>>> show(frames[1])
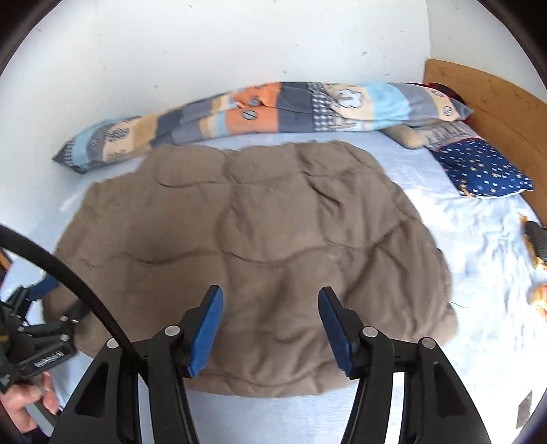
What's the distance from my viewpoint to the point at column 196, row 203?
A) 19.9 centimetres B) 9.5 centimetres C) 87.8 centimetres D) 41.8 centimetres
A) 19.9 centimetres
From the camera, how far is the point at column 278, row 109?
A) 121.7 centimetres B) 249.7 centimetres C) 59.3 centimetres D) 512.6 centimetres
C) 59.3 centimetres
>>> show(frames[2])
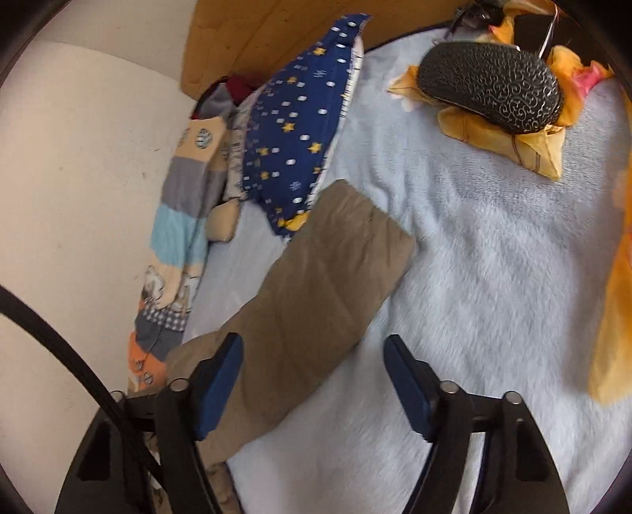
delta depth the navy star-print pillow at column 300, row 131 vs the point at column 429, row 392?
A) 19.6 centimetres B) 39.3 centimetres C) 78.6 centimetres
A) 19.6 centimetres
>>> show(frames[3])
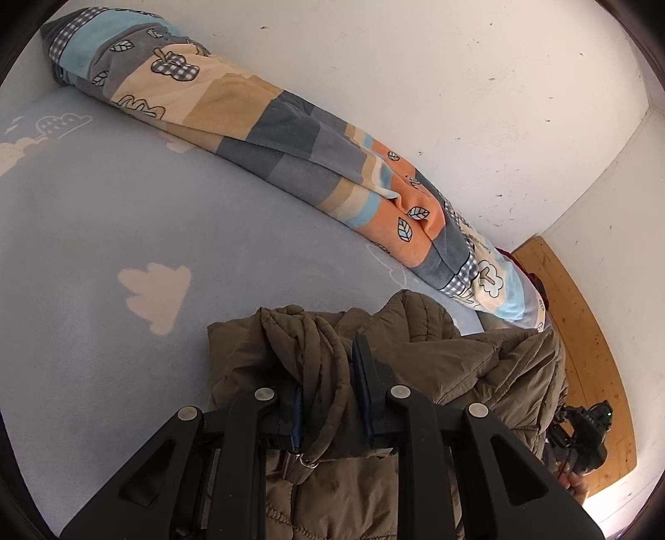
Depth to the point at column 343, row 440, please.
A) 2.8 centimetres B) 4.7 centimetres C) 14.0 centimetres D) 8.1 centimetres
D) 8.1 centimetres
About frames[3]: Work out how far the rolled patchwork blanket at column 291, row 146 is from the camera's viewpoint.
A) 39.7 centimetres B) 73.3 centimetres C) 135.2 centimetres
A) 39.7 centimetres
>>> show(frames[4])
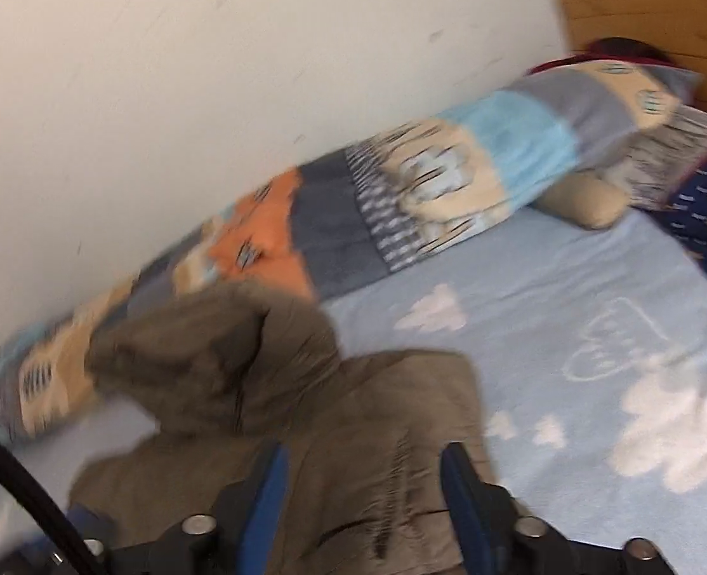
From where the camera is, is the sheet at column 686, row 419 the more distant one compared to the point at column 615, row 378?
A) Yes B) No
B) No
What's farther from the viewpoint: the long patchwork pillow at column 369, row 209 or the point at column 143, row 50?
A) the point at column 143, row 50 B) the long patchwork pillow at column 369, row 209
A) the point at column 143, row 50
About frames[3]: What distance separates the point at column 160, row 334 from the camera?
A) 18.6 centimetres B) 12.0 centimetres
A) 18.6 centimetres
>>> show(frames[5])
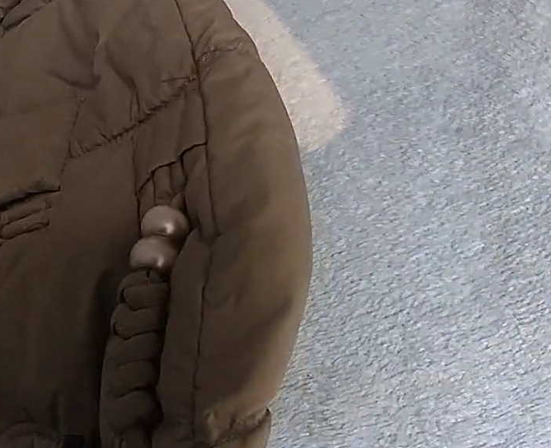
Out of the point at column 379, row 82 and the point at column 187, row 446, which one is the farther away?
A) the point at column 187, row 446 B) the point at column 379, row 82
B) the point at column 379, row 82
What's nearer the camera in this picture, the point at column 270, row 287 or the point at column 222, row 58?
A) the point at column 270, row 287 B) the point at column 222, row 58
A) the point at column 270, row 287
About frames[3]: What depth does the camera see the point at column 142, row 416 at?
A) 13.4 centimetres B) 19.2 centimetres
A) 13.4 centimetres
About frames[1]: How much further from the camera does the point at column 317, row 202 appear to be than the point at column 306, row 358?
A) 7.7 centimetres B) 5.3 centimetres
A) 7.7 centimetres
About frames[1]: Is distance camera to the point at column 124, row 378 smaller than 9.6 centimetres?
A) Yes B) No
A) Yes
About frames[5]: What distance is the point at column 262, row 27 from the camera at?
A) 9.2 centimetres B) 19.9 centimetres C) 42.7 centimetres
B) 19.9 centimetres
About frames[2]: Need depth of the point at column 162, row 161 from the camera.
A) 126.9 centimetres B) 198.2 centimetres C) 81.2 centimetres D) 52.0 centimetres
C) 81.2 centimetres
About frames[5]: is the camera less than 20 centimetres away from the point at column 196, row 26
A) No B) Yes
B) Yes
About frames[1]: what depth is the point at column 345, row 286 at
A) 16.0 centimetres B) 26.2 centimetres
A) 16.0 centimetres
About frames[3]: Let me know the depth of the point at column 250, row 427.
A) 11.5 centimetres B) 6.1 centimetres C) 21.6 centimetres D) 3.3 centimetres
B) 6.1 centimetres
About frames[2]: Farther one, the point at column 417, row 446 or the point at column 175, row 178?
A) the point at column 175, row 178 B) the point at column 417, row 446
A) the point at column 175, row 178
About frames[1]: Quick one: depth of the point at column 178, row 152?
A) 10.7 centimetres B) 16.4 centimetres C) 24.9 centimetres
C) 24.9 centimetres
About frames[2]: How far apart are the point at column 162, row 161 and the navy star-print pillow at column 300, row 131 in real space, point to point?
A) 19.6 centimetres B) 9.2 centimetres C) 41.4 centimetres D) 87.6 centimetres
D) 87.6 centimetres
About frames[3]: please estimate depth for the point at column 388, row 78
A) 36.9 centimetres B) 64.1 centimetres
B) 64.1 centimetres
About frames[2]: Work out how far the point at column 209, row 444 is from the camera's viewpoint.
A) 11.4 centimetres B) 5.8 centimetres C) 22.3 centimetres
C) 22.3 centimetres
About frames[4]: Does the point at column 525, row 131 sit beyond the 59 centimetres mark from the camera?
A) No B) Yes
A) No
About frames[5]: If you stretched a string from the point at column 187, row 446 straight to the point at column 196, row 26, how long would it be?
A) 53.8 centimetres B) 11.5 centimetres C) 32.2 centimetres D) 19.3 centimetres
B) 11.5 centimetres
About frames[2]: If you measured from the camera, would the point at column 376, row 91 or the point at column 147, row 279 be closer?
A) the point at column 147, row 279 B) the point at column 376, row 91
B) the point at column 376, row 91
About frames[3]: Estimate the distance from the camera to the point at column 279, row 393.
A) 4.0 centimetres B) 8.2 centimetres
B) 8.2 centimetres
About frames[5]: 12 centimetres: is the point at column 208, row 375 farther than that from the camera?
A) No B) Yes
A) No
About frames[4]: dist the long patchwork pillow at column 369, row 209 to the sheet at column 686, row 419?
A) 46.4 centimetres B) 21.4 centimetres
A) 46.4 centimetres
